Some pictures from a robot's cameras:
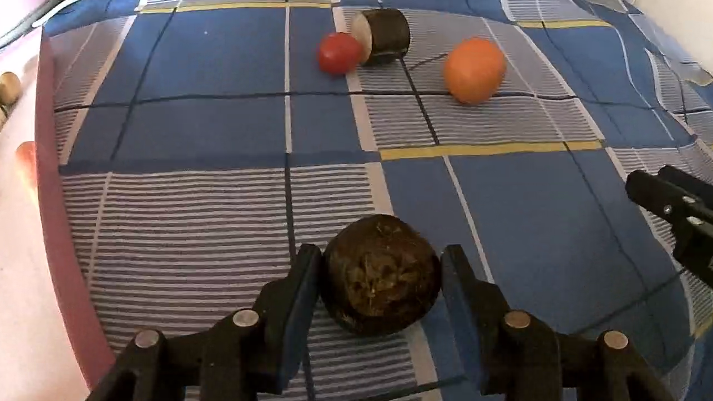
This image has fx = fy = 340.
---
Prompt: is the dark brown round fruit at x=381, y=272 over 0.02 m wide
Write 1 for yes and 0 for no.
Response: 1

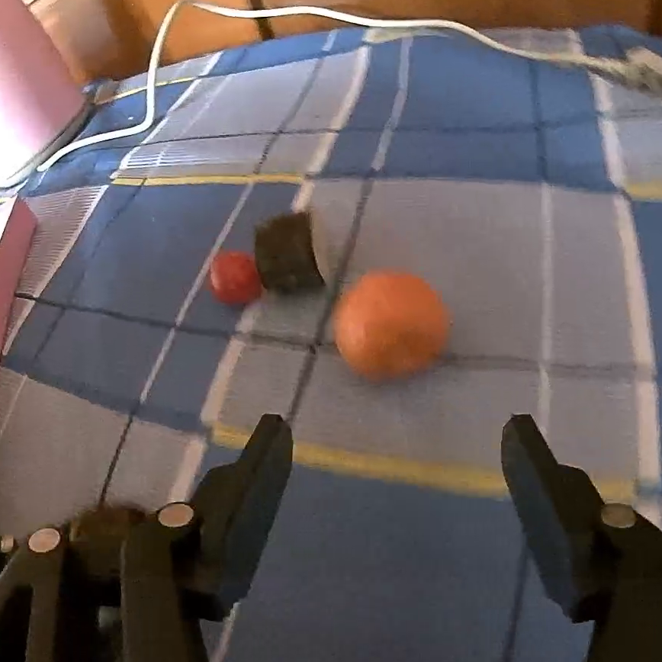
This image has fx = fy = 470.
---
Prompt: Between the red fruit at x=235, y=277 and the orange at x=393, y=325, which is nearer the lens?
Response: orange

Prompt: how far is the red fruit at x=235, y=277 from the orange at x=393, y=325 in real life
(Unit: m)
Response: 0.087

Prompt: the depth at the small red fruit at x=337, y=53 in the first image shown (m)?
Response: 0.188

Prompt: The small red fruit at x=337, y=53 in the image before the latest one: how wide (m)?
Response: 0.027

